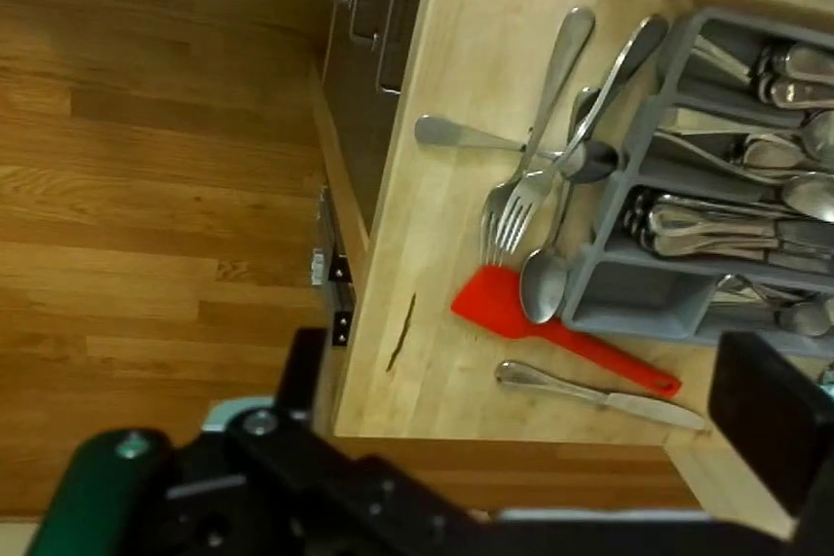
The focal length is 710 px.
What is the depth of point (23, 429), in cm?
174.1
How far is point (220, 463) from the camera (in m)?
0.112
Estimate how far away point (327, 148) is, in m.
1.037
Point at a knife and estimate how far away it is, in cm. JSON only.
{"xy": [515, 373], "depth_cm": 64.3}
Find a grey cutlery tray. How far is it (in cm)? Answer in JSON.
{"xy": [636, 292], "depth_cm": 60.8}
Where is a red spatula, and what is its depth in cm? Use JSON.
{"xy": [484, 305], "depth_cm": 59.4}
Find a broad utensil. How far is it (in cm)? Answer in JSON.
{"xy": [580, 19], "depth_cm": 48.4}
